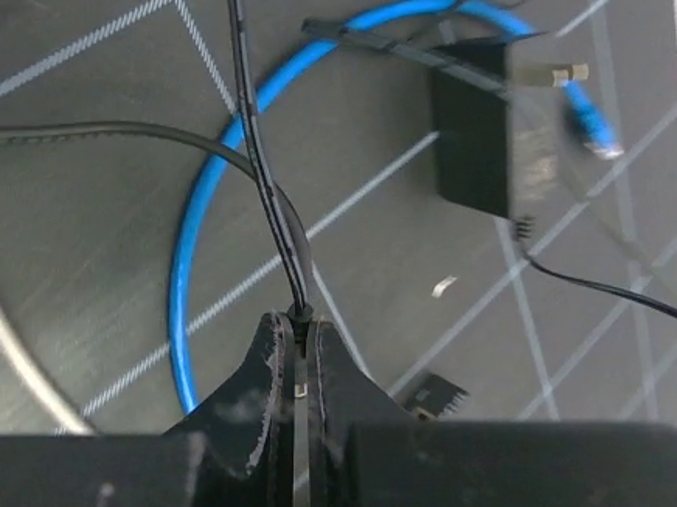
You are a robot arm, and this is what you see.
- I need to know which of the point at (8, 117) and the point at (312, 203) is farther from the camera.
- the point at (312, 203)
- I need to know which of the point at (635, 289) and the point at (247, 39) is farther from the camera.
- the point at (635, 289)
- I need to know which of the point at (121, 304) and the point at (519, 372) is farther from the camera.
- the point at (519, 372)
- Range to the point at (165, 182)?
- 209 mm
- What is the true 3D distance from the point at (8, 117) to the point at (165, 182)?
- 53 mm
